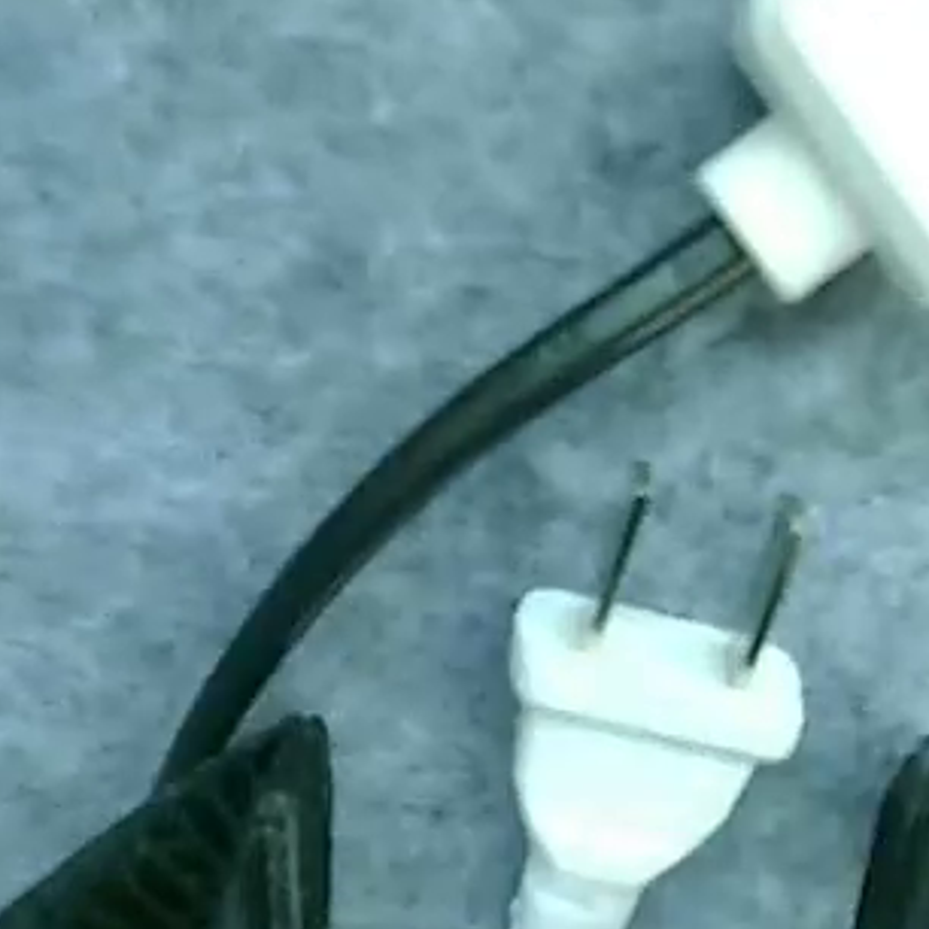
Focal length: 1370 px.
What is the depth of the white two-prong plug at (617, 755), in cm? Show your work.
Physical size ≈ 2.3 cm
Endpoints: (517, 752), (781, 760)
Size in the image = √((781 - 517)² + (760 - 752)²) = 264 px
Distance from the camera = focal length · physical size / size in the image = 1370 · 2.3 / 264 = 11.9 cm
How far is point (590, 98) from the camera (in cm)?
11.1
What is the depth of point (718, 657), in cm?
12.3
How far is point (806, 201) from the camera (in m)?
0.10
